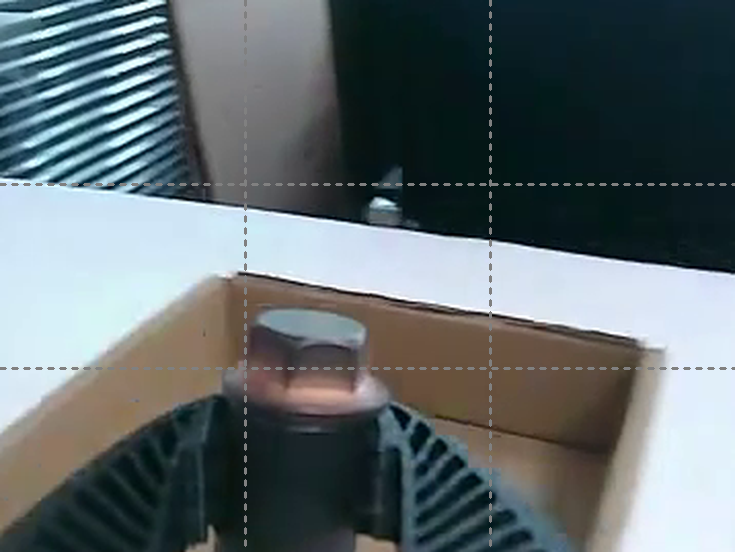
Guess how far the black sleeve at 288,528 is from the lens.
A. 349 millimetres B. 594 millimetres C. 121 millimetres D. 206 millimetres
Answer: C.
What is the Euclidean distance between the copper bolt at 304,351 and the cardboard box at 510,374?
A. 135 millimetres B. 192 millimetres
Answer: B.
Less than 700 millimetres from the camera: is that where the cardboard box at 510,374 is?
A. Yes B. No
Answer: A.
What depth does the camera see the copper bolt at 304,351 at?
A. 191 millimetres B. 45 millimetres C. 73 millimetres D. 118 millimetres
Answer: D.
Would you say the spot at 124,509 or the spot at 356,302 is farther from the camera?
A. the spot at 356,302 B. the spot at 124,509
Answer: A.
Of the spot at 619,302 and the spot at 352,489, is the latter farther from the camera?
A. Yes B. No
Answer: B.
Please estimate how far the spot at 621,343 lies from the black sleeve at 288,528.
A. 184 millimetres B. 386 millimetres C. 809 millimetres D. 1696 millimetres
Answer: A.
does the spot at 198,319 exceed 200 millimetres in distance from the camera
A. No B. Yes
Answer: B.
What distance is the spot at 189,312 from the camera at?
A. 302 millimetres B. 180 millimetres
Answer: A.
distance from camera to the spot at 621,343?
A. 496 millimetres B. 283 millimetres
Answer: B.
